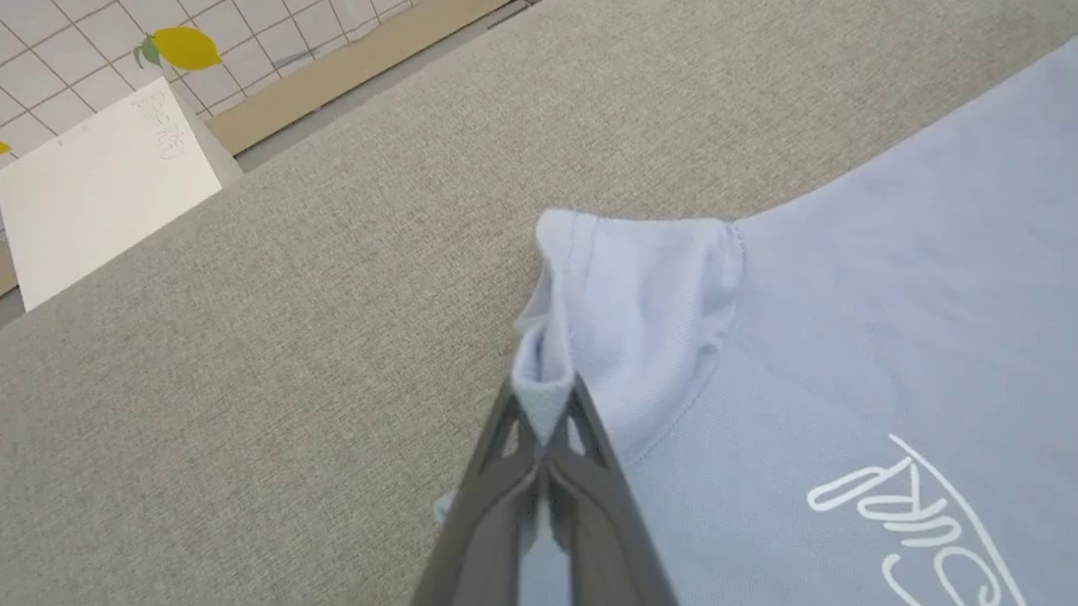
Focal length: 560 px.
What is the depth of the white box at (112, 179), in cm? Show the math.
Actual size: about 22.4 cm
Endpoints: (9, 243), (202, 124)
Apparent size = sqrt((202 - 9)^2 + (243 - 124)^2) = 227 px
Distance from the camera = focal length * actual size / apparent size = 560 * 22.4 / 227 = 55.3 cm
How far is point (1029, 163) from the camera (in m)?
0.19
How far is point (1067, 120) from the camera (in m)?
0.20
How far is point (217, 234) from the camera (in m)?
0.23
